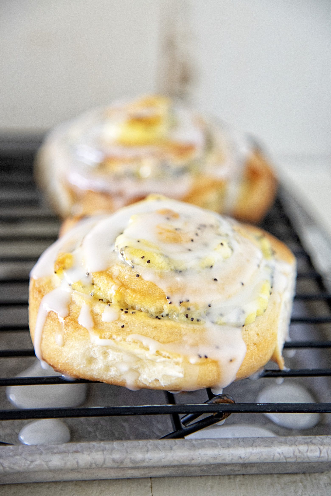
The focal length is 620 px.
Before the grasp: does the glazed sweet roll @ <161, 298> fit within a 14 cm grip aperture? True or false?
true
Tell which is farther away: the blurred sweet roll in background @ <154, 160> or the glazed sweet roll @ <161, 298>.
the blurred sweet roll in background
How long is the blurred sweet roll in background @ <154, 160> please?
approximately 10.5 cm
